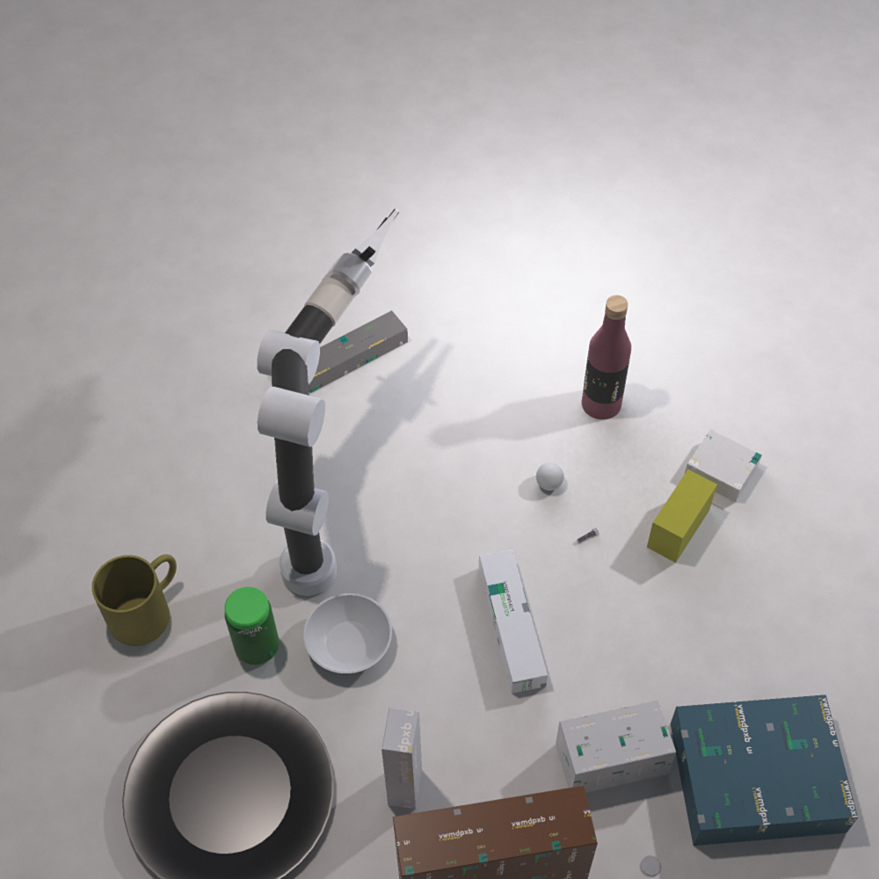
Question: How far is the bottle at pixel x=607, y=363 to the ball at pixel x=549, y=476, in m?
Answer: My estimate is 0.18 m.

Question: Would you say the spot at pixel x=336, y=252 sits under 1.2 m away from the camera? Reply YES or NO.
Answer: NO.

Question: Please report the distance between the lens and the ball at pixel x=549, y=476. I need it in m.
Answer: Close to 1.90 m.

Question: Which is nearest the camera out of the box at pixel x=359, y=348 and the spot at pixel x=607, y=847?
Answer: The spot at pixel x=607, y=847 is closer.

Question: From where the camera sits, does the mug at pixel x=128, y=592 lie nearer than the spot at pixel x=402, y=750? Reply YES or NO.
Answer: NO.

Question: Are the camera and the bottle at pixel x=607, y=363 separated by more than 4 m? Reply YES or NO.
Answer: NO.

